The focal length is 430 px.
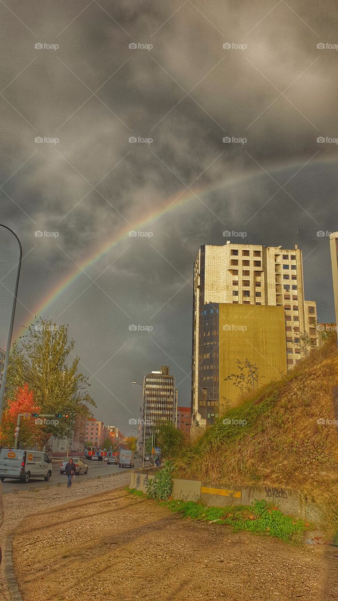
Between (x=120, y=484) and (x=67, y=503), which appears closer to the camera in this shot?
(x=67, y=503)

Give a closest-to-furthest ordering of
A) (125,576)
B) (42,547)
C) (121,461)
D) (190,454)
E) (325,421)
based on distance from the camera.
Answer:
(125,576), (42,547), (325,421), (190,454), (121,461)

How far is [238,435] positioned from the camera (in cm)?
1298

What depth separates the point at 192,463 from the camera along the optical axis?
12.9m

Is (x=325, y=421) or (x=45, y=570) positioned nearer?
(x=45, y=570)

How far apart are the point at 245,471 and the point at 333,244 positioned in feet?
22.7

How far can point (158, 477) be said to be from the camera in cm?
1389

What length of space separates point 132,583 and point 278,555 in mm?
2756

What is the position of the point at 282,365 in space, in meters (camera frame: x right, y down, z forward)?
(20.56, 11.82, 78.88)

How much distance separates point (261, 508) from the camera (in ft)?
30.7

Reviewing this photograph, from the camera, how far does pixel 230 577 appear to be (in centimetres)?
590

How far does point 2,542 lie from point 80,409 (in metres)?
36.0

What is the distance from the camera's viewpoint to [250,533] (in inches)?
343

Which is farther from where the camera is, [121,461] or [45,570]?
[121,461]

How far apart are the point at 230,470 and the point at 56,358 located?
3335 cm

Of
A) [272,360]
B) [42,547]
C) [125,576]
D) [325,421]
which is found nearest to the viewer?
[125,576]

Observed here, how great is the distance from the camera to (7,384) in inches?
1588

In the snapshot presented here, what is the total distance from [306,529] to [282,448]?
300 centimetres

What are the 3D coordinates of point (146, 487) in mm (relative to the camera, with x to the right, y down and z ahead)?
(-824, 6839, 15867)

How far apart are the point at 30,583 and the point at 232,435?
8439 mm

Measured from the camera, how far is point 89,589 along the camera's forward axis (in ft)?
17.5

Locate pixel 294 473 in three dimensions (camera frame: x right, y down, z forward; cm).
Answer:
(294, 405, 1013)

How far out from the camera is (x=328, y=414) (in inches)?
449
